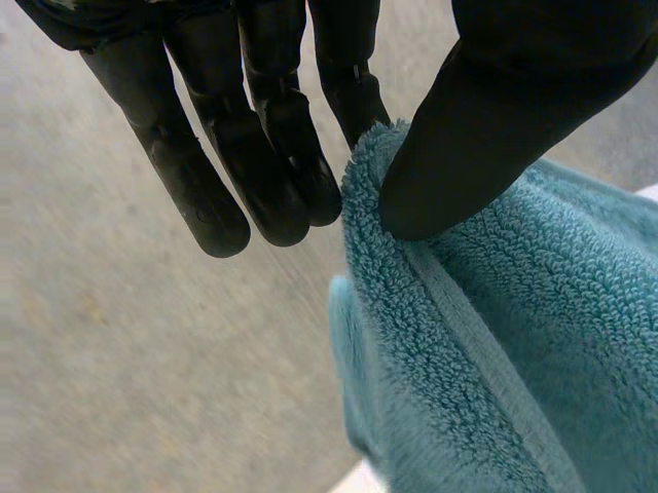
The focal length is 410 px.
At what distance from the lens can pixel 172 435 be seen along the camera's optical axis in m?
0.53

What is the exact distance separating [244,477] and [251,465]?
1.6cm

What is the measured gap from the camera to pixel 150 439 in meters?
0.52

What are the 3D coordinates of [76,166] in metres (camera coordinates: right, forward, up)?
(-0.356, 0.562, 0.117)

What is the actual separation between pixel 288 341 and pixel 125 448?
0.25 metres

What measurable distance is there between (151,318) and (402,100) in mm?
549

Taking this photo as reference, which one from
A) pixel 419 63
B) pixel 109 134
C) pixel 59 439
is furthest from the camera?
pixel 419 63

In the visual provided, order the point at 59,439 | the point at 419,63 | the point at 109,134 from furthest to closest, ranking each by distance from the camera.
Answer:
the point at 419,63
the point at 109,134
the point at 59,439

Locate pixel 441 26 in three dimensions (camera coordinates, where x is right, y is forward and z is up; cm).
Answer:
(21.4, 76.9, 43.0)

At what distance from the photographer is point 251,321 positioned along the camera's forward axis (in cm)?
58.4

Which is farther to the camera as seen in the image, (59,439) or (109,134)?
(109,134)

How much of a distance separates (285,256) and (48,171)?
13.67 inches

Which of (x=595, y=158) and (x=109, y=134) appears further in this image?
(x=595, y=158)

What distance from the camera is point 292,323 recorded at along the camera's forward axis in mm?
600

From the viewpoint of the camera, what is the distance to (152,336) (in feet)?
1.80

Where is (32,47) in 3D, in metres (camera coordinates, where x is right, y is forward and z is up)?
(-0.426, 0.574, 0.290)

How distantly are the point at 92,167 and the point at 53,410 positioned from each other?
32.5 cm

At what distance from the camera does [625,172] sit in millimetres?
837

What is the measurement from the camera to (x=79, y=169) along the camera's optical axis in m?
0.56

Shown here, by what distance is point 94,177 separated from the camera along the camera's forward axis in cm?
56.5

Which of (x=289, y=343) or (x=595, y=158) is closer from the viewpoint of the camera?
(x=289, y=343)

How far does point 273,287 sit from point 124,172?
0.890ft

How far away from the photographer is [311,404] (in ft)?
1.92
